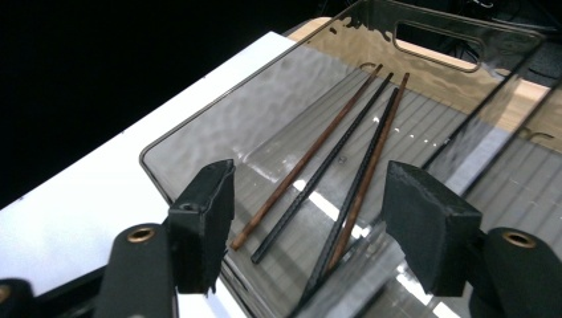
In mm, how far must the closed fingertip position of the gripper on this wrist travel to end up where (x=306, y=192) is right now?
135

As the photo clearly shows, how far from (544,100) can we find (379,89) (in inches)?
5.74

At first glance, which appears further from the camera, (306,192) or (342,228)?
(306,192)

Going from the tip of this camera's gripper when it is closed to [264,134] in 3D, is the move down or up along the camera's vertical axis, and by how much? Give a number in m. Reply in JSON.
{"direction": "up", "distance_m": 0.031}

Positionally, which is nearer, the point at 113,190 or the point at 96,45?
the point at 113,190

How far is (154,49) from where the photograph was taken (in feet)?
2.244

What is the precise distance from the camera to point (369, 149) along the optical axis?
25.7 cm

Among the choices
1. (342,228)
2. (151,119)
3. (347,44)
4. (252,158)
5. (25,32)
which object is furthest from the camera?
(25,32)

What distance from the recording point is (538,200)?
0.668 ft

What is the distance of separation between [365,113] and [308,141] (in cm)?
6.4

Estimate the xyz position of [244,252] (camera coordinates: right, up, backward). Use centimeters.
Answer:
(-2.9, -7.4, -22.8)

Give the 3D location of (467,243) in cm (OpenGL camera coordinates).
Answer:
(4.5, -2.0, -6.9)

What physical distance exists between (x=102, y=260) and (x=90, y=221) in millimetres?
50

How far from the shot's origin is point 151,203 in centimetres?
28.0

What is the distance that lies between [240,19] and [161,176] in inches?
29.18

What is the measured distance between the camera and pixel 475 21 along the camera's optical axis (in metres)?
0.222

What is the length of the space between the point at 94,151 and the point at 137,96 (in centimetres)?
40.6

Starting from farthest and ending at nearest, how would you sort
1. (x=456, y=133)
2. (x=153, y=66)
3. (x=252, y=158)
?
(x=153, y=66)
(x=252, y=158)
(x=456, y=133)

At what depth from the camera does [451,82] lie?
0.271 metres

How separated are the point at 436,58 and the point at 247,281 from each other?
10.30 inches

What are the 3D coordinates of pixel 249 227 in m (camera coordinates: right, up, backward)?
(-0.025, -0.056, -0.236)

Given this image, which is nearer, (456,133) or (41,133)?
(456,133)

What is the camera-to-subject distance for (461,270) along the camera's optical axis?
0.071 metres

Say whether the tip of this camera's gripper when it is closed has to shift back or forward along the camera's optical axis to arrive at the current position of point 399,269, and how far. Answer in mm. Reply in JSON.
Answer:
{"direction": "forward", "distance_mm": 83}

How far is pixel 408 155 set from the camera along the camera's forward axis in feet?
0.820

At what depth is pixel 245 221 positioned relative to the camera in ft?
0.799

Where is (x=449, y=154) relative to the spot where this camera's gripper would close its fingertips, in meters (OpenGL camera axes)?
(0.100, 0.010, -0.072)
